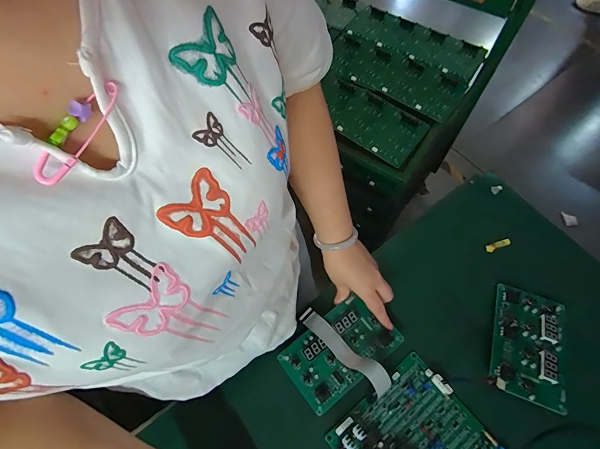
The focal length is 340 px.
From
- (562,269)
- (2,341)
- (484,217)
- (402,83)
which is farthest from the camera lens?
(402,83)

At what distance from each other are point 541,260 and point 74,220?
662mm

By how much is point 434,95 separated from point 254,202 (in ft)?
2.793

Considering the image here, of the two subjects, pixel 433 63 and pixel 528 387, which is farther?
pixel 433 63

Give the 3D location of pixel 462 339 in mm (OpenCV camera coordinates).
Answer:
(246, 175, 516)

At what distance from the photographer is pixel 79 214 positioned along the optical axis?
0.173 m

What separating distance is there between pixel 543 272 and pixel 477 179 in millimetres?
210

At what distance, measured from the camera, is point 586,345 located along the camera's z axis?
517 millimetres

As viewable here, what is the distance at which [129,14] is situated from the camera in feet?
0.526

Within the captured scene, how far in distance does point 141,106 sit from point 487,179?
66.7 centimetres

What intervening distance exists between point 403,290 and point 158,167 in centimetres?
49.2

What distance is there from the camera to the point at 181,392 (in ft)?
1.380

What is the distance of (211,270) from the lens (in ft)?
0.739

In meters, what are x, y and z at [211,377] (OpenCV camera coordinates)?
(-0.112, 0.193, 0.430)

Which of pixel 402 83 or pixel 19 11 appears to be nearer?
pixel 19 11

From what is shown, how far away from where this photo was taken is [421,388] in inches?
19.32

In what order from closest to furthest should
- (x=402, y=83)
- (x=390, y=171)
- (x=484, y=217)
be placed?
1. (x=484, y=217)
2. (x=390, y=171)
3. (x=402, y=83)

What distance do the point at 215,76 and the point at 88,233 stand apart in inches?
4.31

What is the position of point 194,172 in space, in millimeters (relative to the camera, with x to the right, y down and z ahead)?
(-63, -31, 203)

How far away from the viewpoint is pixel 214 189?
212 mm

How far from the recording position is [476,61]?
1001 millimetres

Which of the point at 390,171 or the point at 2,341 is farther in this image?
the point at 390,171

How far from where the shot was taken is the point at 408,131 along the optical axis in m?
0.847
